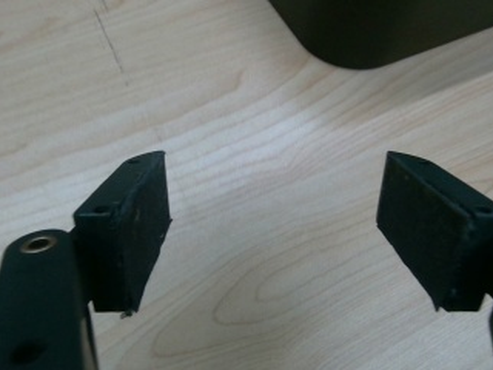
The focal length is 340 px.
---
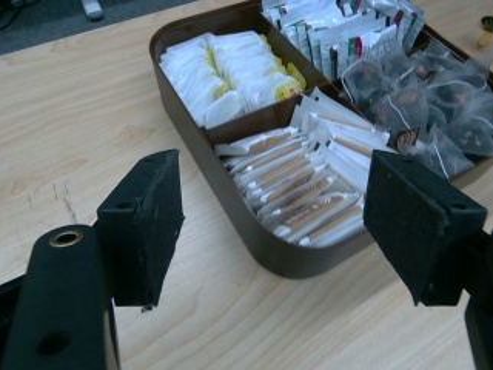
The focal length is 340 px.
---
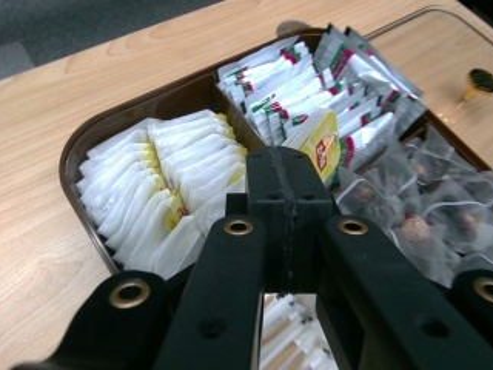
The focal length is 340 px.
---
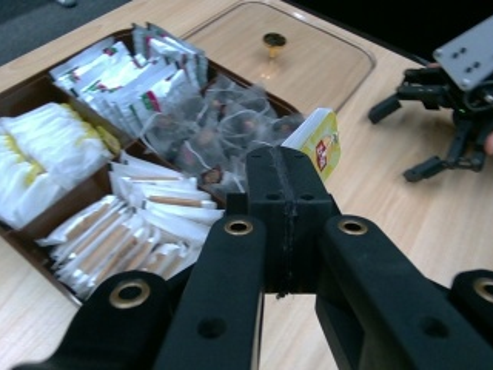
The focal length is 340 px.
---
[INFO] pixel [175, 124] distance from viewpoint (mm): 304
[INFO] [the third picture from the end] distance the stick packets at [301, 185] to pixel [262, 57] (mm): 156
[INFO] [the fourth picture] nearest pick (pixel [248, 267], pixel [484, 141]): pixel [248, 267]
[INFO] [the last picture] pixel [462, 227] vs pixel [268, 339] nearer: pixel [268, 339]
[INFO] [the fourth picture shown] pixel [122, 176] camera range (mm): 290
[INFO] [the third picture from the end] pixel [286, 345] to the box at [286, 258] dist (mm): 63
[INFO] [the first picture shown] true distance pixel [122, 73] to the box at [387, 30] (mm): 162
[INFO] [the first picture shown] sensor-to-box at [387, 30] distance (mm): 191
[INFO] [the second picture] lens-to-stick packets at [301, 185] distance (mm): 231
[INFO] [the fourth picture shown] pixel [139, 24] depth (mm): 491
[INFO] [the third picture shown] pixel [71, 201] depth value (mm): 190
